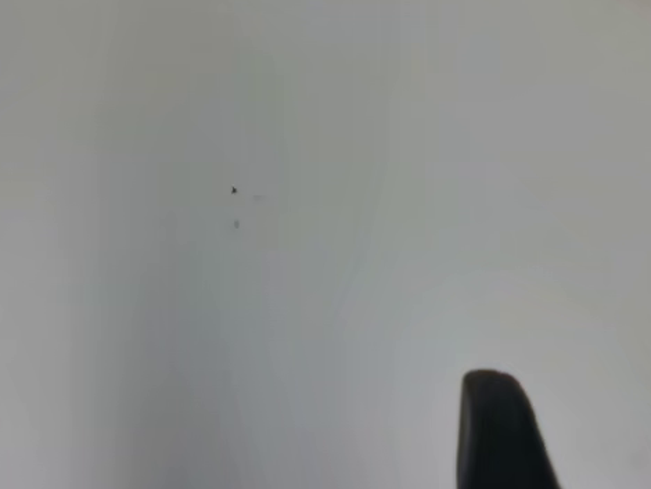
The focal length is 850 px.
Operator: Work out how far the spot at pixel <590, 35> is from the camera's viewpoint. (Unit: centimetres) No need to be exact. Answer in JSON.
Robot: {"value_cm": 54}
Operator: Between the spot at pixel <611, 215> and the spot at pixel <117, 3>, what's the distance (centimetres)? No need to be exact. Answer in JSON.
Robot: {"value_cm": 34}
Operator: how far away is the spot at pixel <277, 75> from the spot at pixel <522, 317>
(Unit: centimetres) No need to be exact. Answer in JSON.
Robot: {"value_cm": 21}
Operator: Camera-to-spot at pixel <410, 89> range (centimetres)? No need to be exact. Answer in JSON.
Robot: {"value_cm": 53}
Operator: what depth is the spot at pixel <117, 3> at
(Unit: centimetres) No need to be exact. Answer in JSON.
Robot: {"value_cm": 56}
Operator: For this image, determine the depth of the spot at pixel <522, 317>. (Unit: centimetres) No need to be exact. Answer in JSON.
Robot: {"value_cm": 49}
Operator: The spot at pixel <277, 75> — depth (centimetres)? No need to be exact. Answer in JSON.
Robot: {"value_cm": 54}
